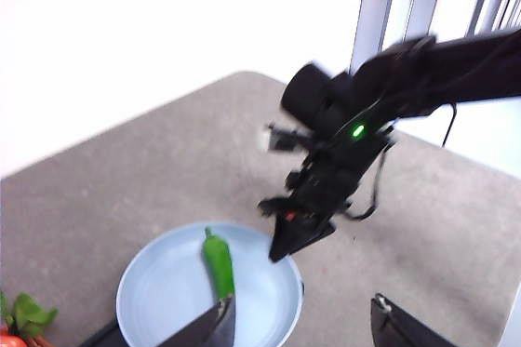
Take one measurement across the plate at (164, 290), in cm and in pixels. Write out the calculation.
Actual size ≈ 23.2 cm
Opposite edges: (122, 275), (299, 314)
Apparent size = sqrt((299 - 122)^2 + (314 - 275)^2) = 181 px
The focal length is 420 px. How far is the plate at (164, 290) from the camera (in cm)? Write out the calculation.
Distance = focal length * actual size / apparent size = 420 * 23.2 / 181 = 53.8 cm
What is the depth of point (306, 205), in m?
0.468
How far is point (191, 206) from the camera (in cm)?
70.4
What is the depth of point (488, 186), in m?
0.838
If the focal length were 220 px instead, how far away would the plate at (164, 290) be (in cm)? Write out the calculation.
Distance = focal length * actual size / apparent size = 220 * 23.2 / 181 = 28.2 cm
